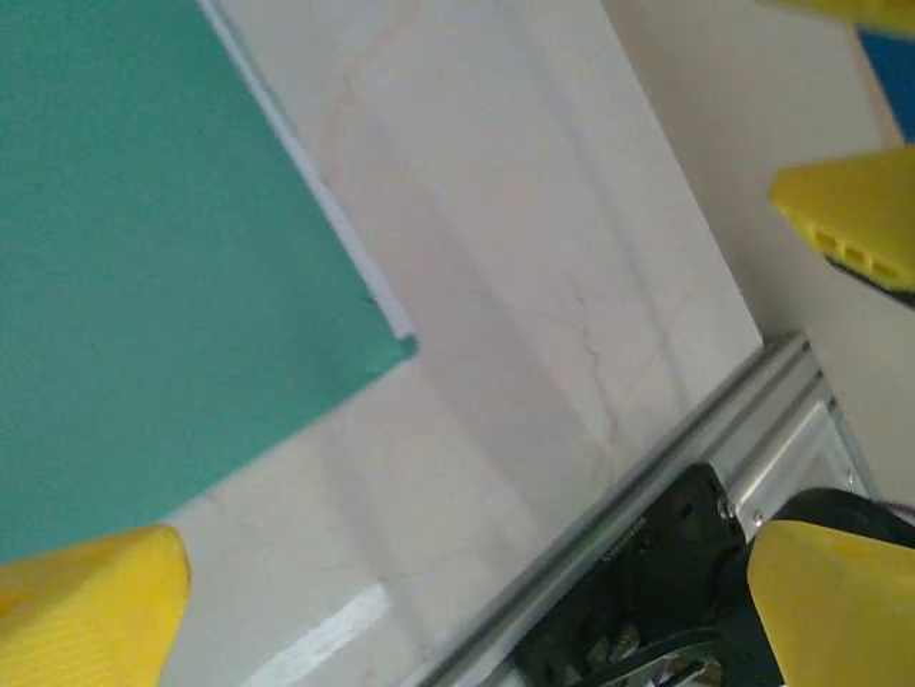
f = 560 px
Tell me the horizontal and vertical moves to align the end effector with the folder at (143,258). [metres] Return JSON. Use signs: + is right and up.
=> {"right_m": -0.137, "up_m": 0.001}
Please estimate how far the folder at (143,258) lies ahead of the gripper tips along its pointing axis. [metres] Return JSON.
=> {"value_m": 0.160}
